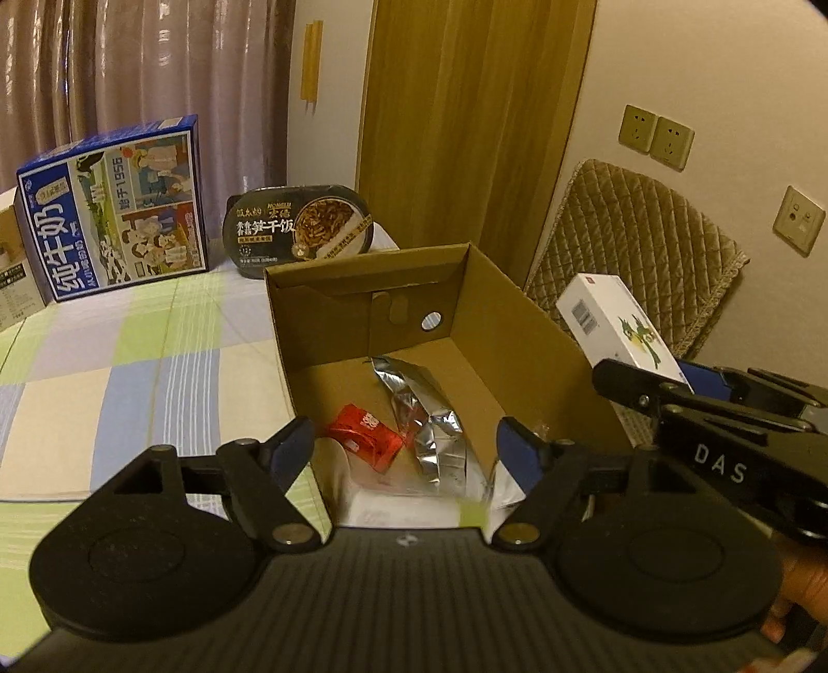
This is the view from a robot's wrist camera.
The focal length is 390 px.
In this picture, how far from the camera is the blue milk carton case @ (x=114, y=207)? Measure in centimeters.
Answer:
about 39.3cm
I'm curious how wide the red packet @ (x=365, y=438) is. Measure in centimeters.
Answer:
about 3.8cm
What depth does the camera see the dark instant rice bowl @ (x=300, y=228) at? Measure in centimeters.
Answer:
about 50.6cm
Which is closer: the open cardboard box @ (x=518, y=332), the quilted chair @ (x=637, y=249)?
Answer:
the open cardboard box
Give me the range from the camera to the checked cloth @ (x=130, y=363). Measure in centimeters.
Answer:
about 37.1cm
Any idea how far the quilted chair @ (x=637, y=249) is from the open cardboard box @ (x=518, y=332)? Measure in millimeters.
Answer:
about 468mm
